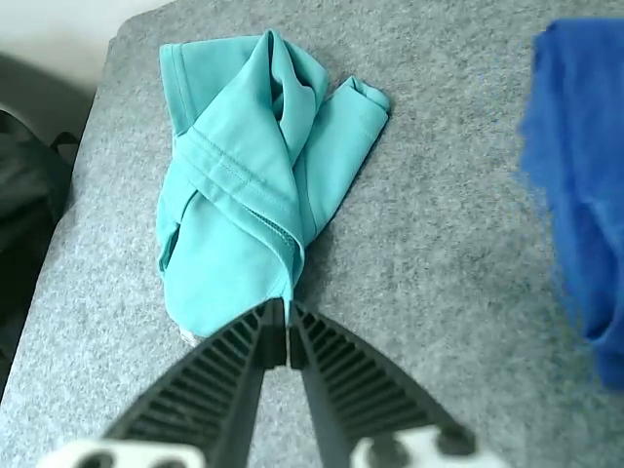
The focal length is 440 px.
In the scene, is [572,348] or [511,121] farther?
[511,121]

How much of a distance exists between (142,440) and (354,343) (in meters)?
0.05

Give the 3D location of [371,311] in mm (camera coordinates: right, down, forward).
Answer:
(32, 40, 227)

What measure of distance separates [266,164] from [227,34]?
0.693 feet

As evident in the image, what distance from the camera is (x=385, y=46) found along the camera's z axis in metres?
0.29

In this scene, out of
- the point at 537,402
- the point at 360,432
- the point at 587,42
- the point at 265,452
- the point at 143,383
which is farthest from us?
the point at 143,383

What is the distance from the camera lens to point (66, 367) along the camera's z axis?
35.7 cm

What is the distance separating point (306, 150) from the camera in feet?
0.90

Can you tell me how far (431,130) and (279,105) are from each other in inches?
3.64

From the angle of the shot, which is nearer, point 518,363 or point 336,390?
point 336,390

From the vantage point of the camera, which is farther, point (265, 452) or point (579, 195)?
point (265, 452)

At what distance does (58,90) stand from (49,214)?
0.27 metres

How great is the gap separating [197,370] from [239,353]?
12 millimetres

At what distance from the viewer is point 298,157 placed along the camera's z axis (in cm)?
27.3

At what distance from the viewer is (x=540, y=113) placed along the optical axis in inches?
8.19

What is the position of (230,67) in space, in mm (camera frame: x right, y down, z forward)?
(-55, -116, 305)

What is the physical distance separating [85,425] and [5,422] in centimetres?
12.1

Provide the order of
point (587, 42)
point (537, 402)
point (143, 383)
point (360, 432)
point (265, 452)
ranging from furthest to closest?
point (143, 383) → point (265, 452) → point (587, 42) → point (537, 402) → point (360, 432)

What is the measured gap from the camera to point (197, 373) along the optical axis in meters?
0.10

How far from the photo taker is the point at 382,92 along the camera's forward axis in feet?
0.90

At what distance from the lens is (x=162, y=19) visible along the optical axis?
19.03 inches

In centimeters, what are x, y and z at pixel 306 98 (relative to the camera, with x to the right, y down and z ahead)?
(-0.2, -8.2, 26.5)

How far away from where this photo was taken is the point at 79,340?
0.36 m
